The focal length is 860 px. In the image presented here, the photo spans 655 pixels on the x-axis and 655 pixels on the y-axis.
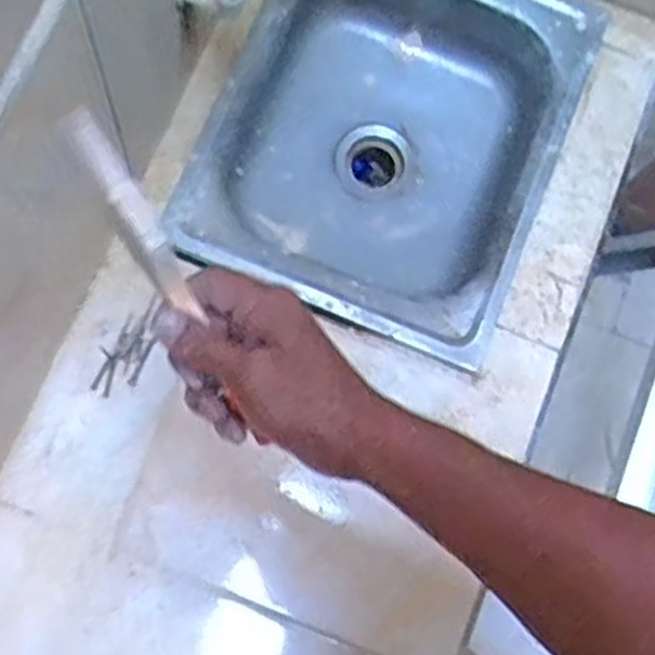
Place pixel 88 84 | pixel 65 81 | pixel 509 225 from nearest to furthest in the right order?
pixel 65 81 → pixel 88 84 → pixel 509 225

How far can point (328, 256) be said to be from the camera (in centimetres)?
114.2

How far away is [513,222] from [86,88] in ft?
1.81

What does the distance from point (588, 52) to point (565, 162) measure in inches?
5.72

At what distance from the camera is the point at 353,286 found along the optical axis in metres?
1.02

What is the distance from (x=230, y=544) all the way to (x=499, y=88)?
2.264 ft

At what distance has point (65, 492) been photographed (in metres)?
0.93

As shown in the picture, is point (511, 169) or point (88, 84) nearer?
point (88, 84)

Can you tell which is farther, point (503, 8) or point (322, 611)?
point (503, 8)

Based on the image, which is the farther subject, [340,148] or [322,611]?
[340,148]

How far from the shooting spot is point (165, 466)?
0.95 m

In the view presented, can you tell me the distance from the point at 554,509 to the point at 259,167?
30.78 inches

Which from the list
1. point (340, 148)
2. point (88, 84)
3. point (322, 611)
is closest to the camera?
point (88, 84)

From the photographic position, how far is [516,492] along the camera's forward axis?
438 millimetres

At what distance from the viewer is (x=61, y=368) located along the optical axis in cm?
95.8

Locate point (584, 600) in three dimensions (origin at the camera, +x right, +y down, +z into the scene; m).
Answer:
(0.124, 0.133, 0.422)

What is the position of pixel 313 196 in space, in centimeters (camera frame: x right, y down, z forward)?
(-1.9, -17.6, 117.0)

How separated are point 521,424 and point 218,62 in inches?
22.11

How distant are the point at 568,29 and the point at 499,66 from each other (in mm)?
95

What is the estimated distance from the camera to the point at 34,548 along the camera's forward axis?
911 millimetres

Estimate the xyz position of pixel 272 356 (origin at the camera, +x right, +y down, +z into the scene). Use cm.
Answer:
(-2.9, 1.5, 44.4)

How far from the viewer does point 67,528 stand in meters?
0.92

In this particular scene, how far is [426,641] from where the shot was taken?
929mm
